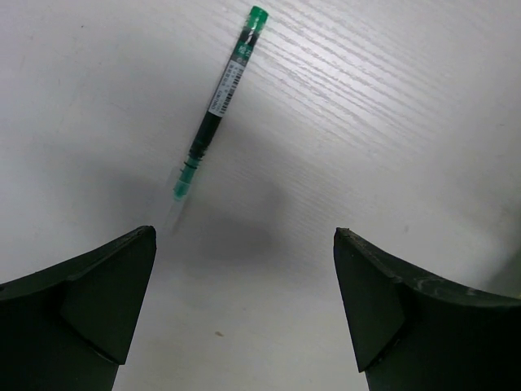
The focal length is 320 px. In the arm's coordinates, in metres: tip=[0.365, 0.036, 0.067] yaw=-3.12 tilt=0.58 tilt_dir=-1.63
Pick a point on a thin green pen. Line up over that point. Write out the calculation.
Thin green pen: at (257, 16)
Spot straight below the gripper: (242, 198)
Gap right in the picture ≈ 0.009 m
Gap up in the picture ≈ 0.101 m
Picture right, in the arm's axes = (cos(yaw), sin(yaw)) = (cos(-3.12), sin(-3.12)) = (-1.000, -0.022)
Picture up, in the arm's axes = (-sin(yaw), cos(yaw)) = (0.022, -1.000)
Move = gap right × picture right + gap up × picture up = 0.009 × (-1.000, -0.022) + 0.101 × (0.022, -1.000) = (-0.007, -0.101) m
Goal = tip + move = (0.365, 0.036) + (-0.007, -0.101) = (0.358, -0.065) m
Distance to move = √((-0.007)² + (-0.101)²) = 0.101 m
Lined up to begin with (within 0.02 m)? 0.101 ≥ 0.02, so no
